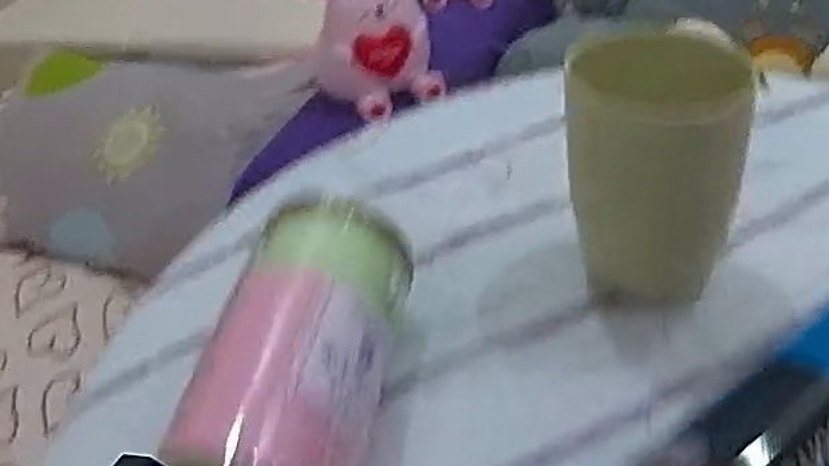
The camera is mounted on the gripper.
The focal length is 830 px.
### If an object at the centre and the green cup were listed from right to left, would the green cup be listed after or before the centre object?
before

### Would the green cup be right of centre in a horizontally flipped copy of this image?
no

